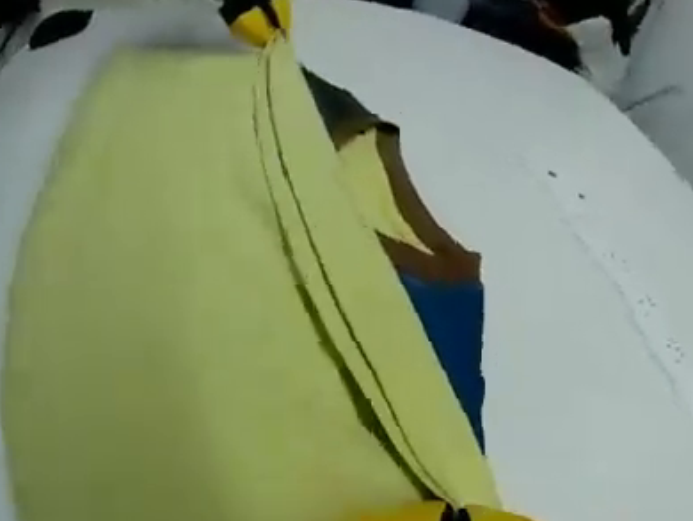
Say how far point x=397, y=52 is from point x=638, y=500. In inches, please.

The distance is about 18.0 inches.

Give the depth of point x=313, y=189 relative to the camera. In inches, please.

Estimated at 7.3 inches.

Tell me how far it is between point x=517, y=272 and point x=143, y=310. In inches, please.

Looks like 7.4 inches.

